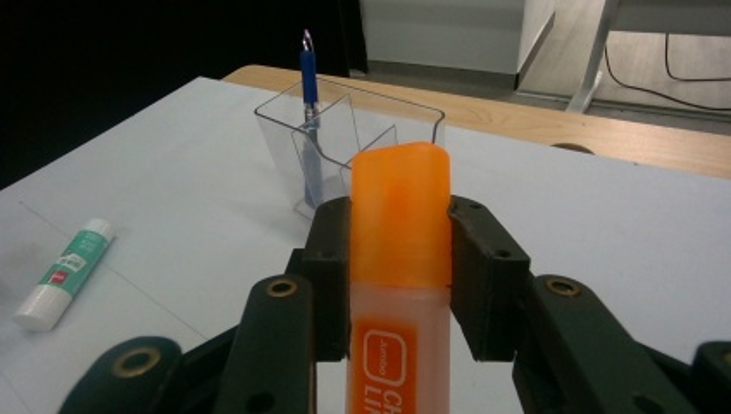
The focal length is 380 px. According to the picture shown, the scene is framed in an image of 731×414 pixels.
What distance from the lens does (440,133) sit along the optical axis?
0.758 feet

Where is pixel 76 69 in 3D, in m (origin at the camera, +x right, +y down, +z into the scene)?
(-0.621, -0.298, 0.802)

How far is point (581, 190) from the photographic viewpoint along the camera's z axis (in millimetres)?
304

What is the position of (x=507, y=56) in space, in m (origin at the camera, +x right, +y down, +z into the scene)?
(0.600, -0.632, 1.552)

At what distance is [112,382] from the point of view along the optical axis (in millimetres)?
52

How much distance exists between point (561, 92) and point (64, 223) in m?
1.708

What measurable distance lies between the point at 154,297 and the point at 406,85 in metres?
1.693

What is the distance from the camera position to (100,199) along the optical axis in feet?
1.297

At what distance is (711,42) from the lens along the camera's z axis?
1.651 metres

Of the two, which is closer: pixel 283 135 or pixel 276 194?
pixel 283 135

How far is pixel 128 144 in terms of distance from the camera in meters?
0.470

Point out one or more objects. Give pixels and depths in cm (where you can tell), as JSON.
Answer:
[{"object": "blue pen", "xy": [307, 95], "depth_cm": 29.1}, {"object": "orange highlighter", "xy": [400, 233], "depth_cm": 9.1}, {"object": "clear plastic organiser", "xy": [345, 137]}]

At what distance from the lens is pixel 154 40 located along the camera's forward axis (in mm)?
947

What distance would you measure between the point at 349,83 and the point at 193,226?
12.40 inches

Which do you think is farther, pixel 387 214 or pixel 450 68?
pixel 450 68

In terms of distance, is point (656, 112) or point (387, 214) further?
point (656, 112)

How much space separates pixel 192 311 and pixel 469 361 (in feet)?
0.647

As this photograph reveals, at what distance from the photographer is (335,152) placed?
0.953 feet
